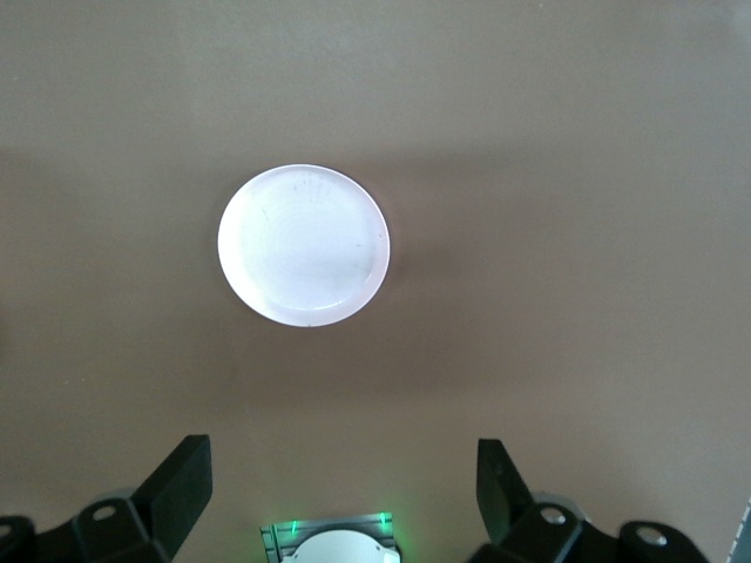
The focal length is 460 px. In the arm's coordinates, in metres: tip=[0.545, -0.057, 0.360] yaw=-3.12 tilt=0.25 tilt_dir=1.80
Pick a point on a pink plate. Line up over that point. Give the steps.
Pink plate: at (303, 244)
Spot straight below the gripper: (346, 221)
Gap right in the picture: about -0.050 m
Gap up in the picture: about -0.025 m
Picture right, in the arm's axes = (cos(yaw), sin(yaw)) = (cos(-3.12), sin(-3.12)) = (-1.000, -0.022)
Picture up, in the arm's axes = (-sin(yaw), cos(yaw)) = (0.022, -1.000)
Move = gap right * picture right + gap up * picture up = -0.050 * (-1.000, -0.022) + (-0.025) * (0.022, -1.000) = (0.049, 0.026) m
New position = tip + move = (0.545, -0.057) + (0.049, 0.026) = (0.594, -0.031) m
Length of the move = sqrt(0.049^2 + 0.026^2) = 0.055 m
Lined up before the move (within 0.02 m)? 0.055 >= 0.02, so no
